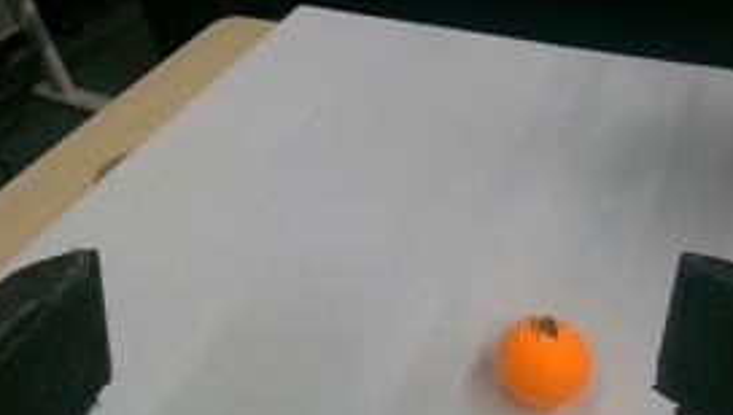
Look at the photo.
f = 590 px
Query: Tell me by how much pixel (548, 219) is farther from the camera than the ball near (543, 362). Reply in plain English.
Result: The extra depth of pixel (548, 219) over the ball near (543, 362) is 11.1 cm.
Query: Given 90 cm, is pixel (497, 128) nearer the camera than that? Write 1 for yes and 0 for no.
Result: 1
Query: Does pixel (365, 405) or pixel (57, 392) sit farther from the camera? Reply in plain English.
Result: As for pixel (365, 405) and pixel (57, 392), the farther away is pixel (365, 405).
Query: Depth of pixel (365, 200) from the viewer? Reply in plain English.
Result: The range from the camera to pixel (365, 200) is 37.9 cm.
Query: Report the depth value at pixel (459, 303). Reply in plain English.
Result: Pixel (459, 303) appears at a camera distance of 31.7 cm.
